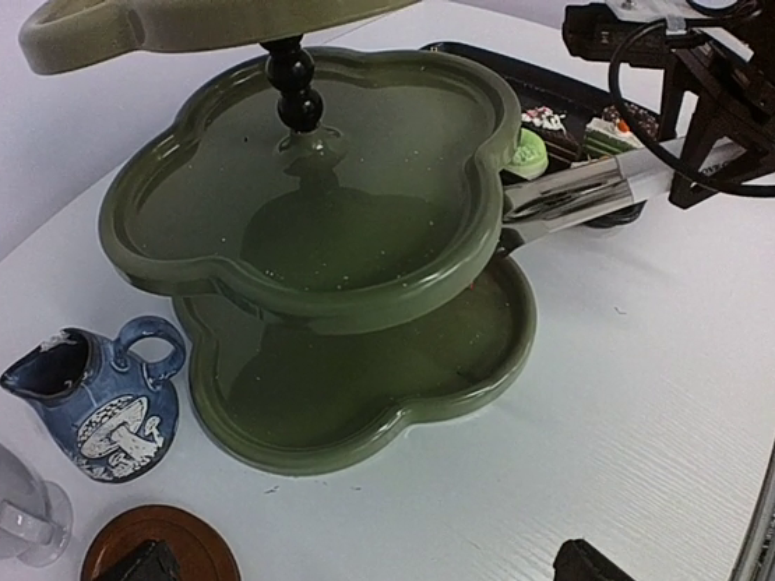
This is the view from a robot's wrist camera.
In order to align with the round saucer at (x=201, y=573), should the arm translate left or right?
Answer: Left.
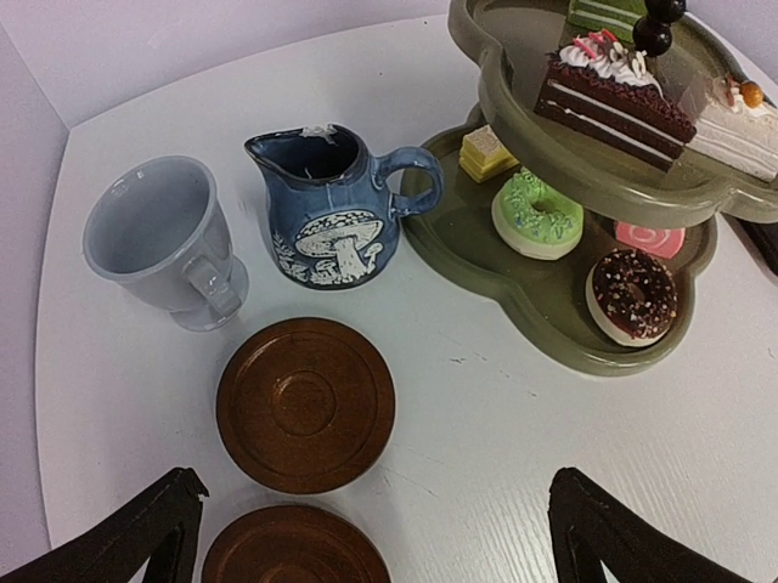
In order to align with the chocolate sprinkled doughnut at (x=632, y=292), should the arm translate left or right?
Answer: Right.
